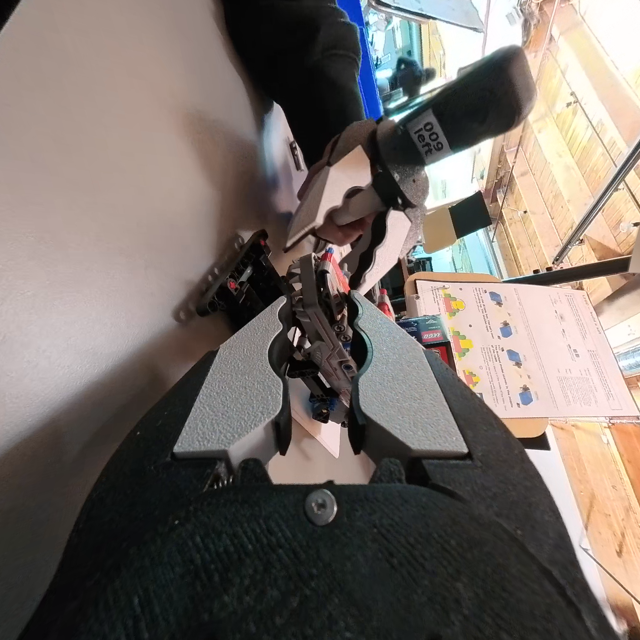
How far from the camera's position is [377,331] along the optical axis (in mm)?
103

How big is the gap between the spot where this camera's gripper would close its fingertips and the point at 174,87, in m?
0.15

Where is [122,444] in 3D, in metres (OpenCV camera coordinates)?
(-0.047, 0.030, 0.064)

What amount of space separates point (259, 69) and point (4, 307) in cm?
29.0

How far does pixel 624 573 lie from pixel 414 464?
7367 mm

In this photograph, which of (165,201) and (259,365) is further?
(165,201)

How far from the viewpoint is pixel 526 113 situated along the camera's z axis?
164mm

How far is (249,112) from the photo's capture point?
9.40 inches

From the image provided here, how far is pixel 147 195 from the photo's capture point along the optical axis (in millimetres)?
127

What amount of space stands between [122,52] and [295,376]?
190 millimetres

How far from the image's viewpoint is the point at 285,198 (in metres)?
0.28

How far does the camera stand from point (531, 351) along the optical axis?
544 mm

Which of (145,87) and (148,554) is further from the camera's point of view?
(145,87)

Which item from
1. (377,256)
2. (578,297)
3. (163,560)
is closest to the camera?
(163,560)

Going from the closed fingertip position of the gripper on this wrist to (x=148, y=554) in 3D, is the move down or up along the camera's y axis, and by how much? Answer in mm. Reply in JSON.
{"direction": "down", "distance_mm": 53}

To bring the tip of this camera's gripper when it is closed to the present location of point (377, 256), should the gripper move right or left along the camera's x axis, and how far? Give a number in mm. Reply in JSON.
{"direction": "right", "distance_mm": 42}

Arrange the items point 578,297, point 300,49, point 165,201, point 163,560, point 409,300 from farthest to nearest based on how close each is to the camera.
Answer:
point 578,297
point 409,300
point 300,49
point 165,201
point 163,560

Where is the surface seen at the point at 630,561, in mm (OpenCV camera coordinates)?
(4757, 3699, 4118)

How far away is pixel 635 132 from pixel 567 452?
502.3 cm

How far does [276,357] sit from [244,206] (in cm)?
15.1

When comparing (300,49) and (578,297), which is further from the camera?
(578,297)

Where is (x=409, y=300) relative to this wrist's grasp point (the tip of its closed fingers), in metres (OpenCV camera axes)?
(0.185, -0.025, 0.405)

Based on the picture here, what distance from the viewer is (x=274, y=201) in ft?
0.83

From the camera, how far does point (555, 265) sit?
14.866 ft

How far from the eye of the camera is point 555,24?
3675mm

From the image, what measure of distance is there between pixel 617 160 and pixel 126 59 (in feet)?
17.69

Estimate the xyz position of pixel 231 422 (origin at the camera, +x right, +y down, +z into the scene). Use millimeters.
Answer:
(-23, 26, 69)
